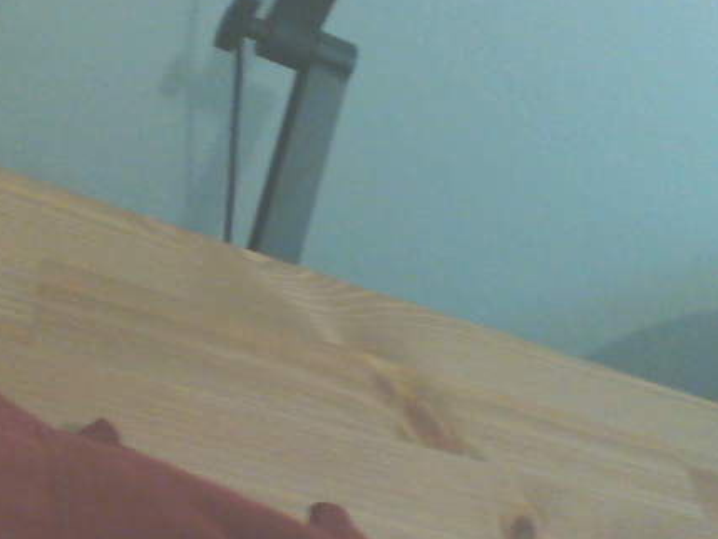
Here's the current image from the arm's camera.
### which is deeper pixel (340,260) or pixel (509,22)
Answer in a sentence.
Between pixel (340,260) and pixel (509,22), the one lying at greater depth is pixel (340,260).

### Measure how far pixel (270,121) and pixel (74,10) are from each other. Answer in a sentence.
The distance separating pixel (270,121) and pixel (74,10) is roughly 164 mm.

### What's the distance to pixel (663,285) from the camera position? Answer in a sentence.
The estimated depth of pixel (663,285) from the camera is 950 mm.

